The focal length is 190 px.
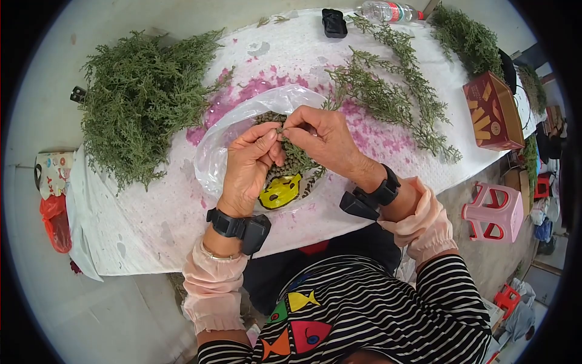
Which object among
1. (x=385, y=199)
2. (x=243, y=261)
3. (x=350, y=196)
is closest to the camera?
(x=385, y=199)

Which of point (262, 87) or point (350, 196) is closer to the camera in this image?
point (350, 196)

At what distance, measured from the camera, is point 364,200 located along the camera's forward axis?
0.873 feet

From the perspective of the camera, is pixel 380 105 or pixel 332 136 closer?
pixel 332 136

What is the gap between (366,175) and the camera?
0.229m

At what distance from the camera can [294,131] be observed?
9.15 inches

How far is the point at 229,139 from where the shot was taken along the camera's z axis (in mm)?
293

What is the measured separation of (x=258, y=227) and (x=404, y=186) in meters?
0.231

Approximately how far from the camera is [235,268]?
277 millimetres

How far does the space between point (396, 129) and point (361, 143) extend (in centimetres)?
8.4

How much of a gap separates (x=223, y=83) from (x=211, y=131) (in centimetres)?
15.8

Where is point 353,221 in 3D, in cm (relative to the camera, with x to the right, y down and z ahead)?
(11.4, 6.2, 31.5)

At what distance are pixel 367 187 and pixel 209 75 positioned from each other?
15.16 inches

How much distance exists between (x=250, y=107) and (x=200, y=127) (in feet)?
0.486

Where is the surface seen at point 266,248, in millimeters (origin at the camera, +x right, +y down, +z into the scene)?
(-43, 114, 326)

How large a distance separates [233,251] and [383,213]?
0.263m

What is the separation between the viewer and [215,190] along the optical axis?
0.291 metres

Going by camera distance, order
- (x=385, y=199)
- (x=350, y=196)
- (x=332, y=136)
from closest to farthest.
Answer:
(x=332, y=136), (x=385, y=199), (x=350, y=196)

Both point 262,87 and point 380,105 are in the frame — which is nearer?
point 380,105

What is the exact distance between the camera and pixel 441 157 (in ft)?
0.980

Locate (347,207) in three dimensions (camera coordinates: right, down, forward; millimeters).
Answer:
(86, 33, 268)

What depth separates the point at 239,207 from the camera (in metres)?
0.264

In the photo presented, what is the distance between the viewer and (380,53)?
30.8 cm
